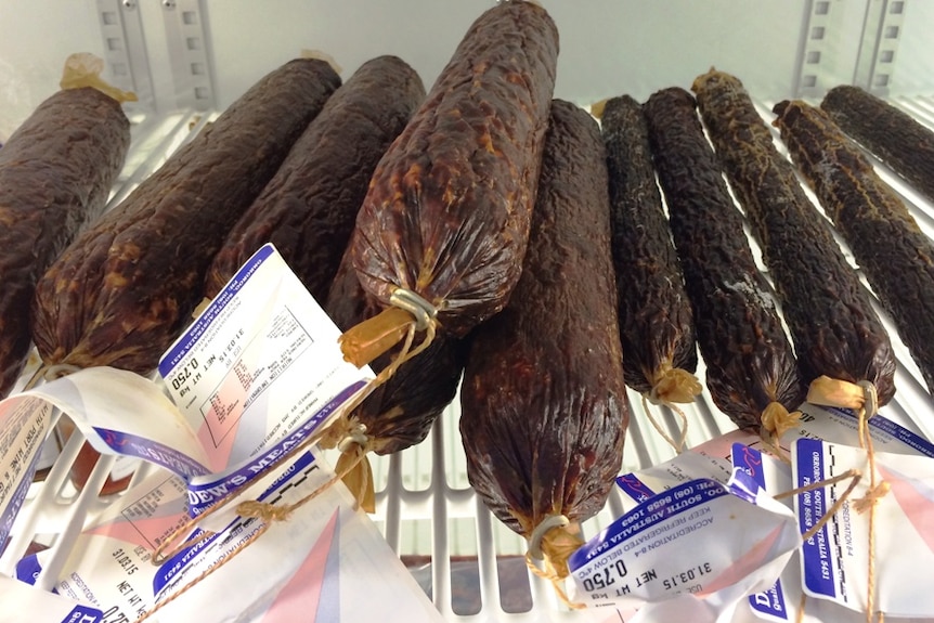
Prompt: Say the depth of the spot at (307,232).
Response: around 562 millimetres

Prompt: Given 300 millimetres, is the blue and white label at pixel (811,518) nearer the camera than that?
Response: no

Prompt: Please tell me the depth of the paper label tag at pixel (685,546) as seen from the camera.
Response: around 438 millimetres

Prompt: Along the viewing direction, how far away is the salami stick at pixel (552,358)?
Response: around 499 millimetres

